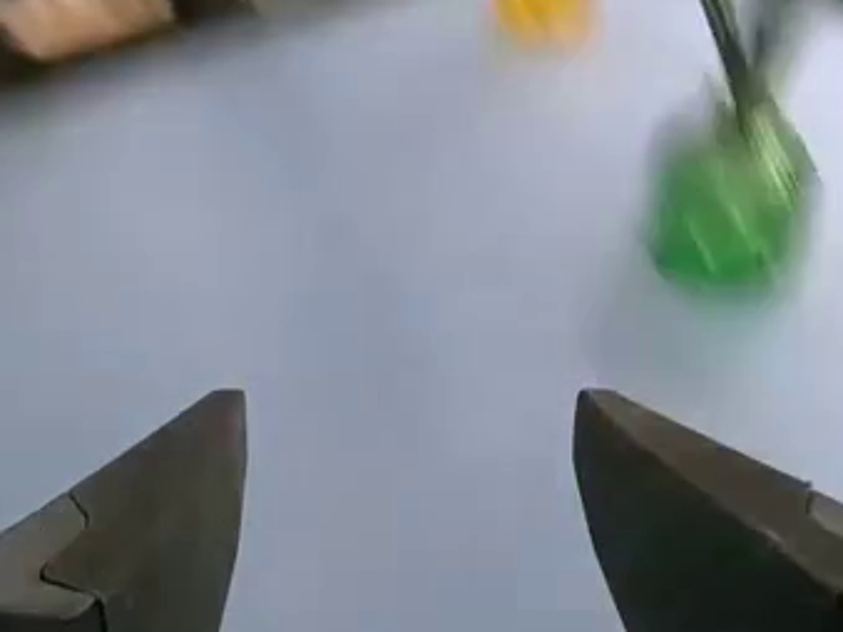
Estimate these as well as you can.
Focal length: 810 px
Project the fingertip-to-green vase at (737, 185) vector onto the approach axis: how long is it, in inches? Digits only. 8.7
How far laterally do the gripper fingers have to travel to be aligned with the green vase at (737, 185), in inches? right by 5.6
